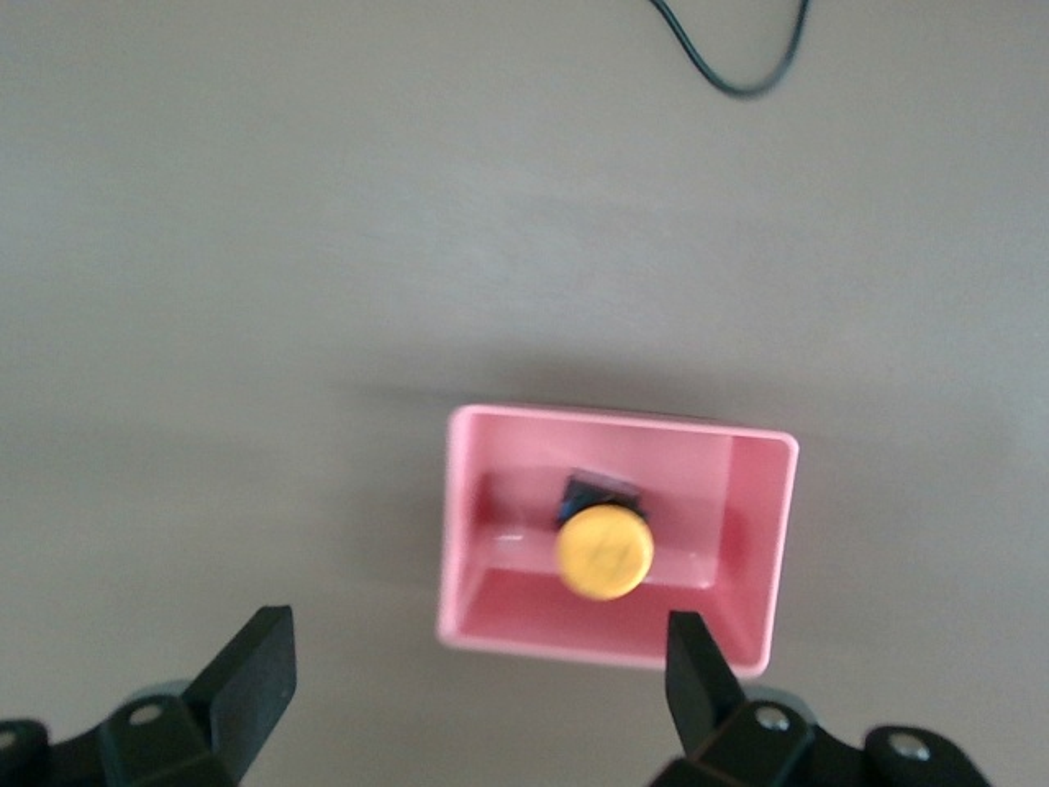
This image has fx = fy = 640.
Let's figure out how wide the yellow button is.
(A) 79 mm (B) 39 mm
B
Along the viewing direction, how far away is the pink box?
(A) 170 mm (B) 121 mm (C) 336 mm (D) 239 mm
C
